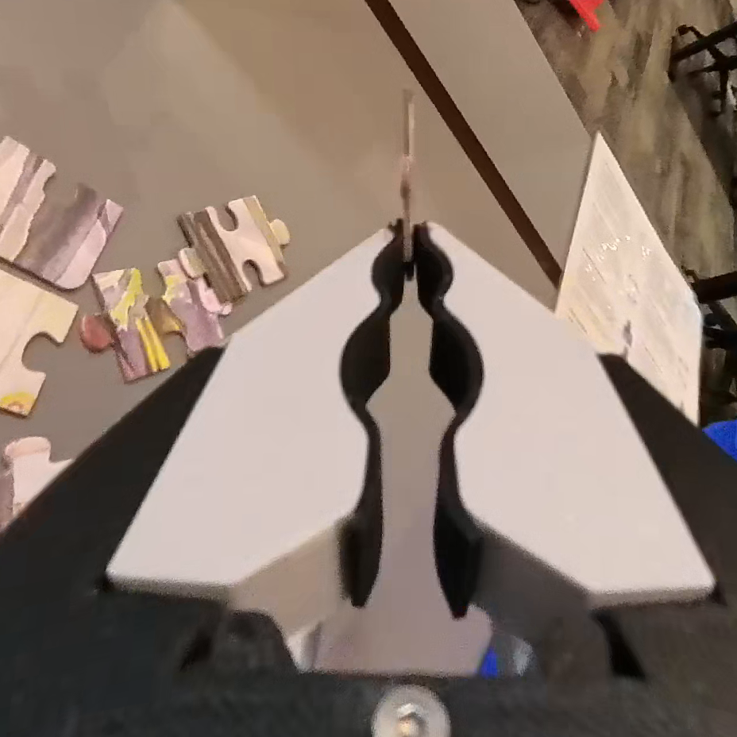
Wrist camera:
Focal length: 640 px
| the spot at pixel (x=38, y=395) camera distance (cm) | 16.8 |
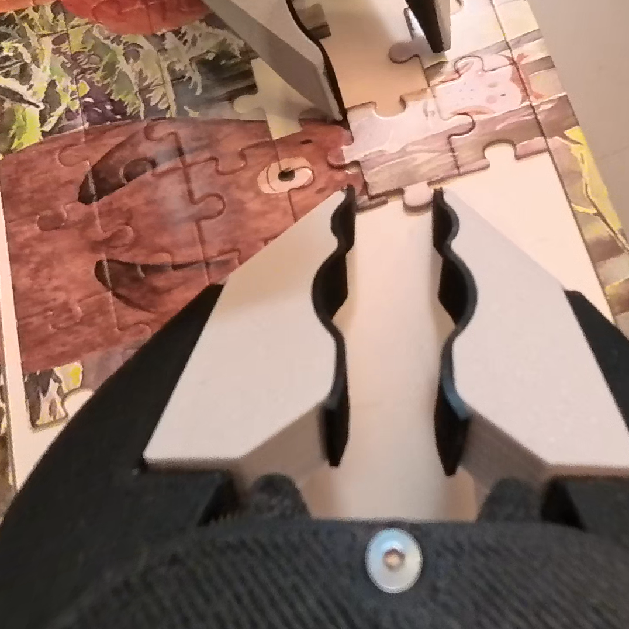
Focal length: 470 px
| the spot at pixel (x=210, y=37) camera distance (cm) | 16.8 |
